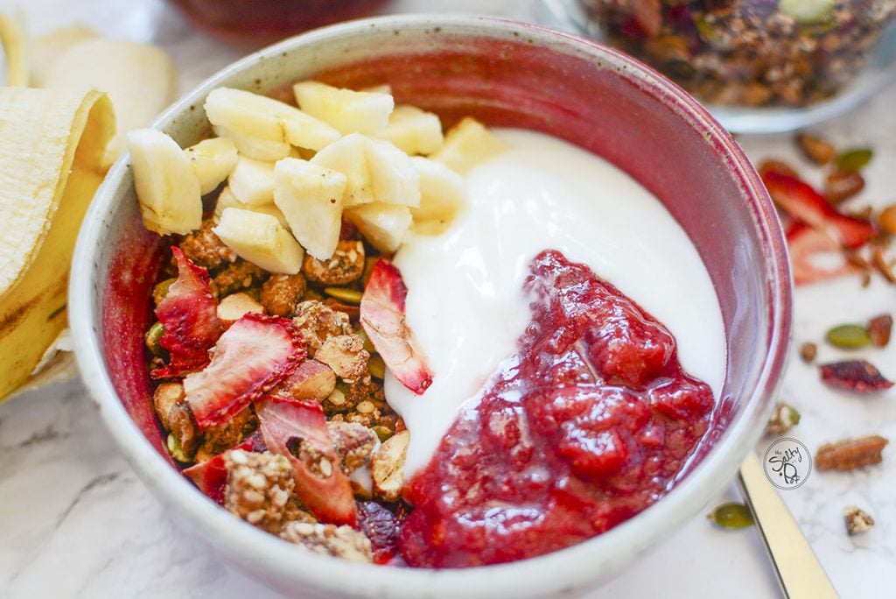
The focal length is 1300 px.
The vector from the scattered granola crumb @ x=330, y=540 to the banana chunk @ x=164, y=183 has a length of 78 mm.
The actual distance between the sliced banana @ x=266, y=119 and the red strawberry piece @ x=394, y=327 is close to 49 mm.
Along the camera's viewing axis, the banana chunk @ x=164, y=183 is 252 mm out.
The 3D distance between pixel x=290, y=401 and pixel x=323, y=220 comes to 37 mm.
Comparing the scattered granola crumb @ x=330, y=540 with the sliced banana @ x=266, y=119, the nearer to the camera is the scattered granola crumb.
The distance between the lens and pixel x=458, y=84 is 288 mm.
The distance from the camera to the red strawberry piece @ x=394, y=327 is 260 mm.
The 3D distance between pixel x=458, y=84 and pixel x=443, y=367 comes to 69 mm.
